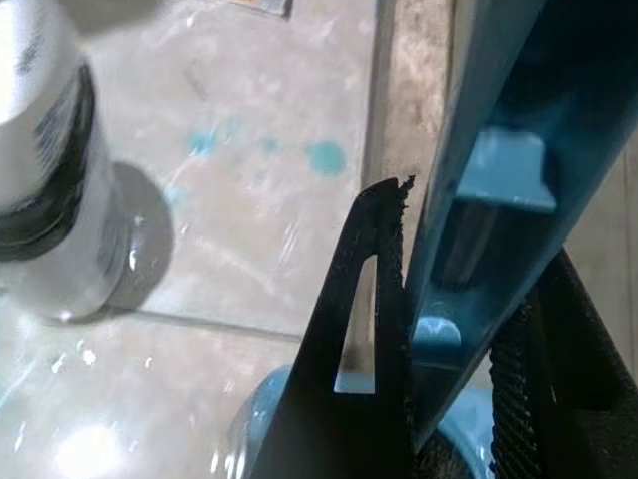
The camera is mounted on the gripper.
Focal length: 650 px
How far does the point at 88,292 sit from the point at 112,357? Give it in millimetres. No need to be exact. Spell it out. fifty-five millimetres
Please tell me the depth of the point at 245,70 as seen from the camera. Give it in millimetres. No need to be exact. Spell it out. four hundred forty-eight millimetres
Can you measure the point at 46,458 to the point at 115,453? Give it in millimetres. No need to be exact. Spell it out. thirty-six millimetres
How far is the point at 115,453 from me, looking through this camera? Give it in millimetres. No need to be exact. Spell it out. three hundred seventy-six millimetres
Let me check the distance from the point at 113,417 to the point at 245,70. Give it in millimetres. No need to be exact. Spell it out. two hundred thirty-seven millimetres
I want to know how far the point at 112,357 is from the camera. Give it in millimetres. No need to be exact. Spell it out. three hundred ninety millimetres
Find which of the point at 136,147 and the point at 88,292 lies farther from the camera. the point at 136,147
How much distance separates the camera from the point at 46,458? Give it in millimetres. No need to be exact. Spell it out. three hundred seventy-two millimetres
